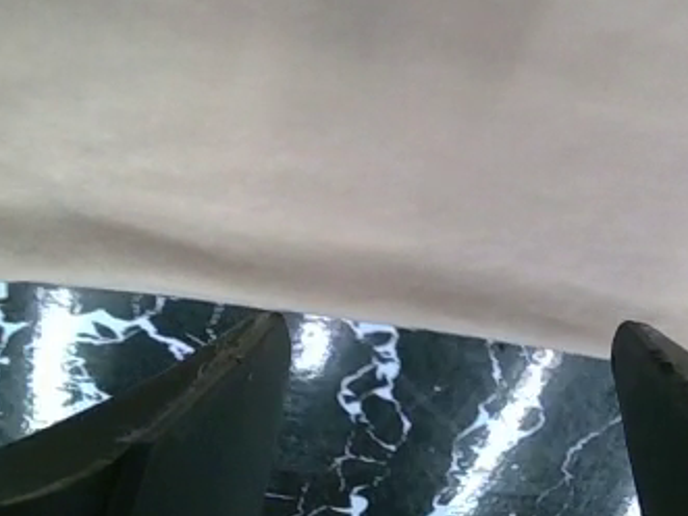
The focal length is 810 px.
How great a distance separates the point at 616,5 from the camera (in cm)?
18.4

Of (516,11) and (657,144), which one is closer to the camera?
(516,11)

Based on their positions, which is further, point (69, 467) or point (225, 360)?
point (225, 360)

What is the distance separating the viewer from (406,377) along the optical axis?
268 mm

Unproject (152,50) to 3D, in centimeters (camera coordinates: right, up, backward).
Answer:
(-4.3, 4.8, -19.2)

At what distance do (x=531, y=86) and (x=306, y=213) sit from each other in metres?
0.069

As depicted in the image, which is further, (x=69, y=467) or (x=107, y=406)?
(x=107, y=406)

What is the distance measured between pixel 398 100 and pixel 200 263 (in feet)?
0.243

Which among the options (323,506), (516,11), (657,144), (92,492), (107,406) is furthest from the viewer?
(323,506)

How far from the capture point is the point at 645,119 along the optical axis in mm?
205

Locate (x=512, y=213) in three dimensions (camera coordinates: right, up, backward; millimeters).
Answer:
(48, 13, -225)

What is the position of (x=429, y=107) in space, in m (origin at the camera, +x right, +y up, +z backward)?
(0.022, 0.038, -0.202)

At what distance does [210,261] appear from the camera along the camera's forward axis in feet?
0.765

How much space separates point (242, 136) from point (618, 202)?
105 millimetres

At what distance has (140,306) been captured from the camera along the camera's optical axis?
245mm

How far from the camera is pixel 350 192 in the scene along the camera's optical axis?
0.219 metres

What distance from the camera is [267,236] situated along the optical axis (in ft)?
0.746

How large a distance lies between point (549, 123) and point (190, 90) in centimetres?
9.0

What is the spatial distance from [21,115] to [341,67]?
0.253 feet

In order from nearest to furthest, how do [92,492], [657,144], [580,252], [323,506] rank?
[92,492] < [657,144] < [580,252] < [323,506]

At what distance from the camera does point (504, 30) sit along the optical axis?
0.188 meters

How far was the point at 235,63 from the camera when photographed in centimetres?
19.4

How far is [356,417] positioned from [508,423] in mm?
54
